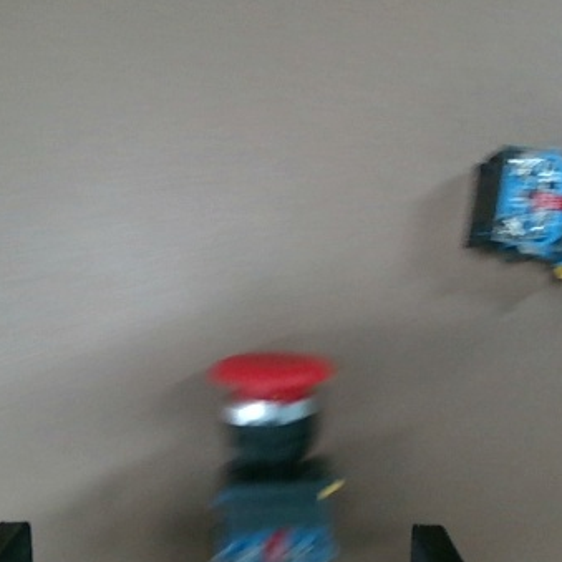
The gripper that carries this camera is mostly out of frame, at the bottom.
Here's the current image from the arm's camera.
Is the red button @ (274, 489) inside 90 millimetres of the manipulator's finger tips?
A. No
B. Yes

B.

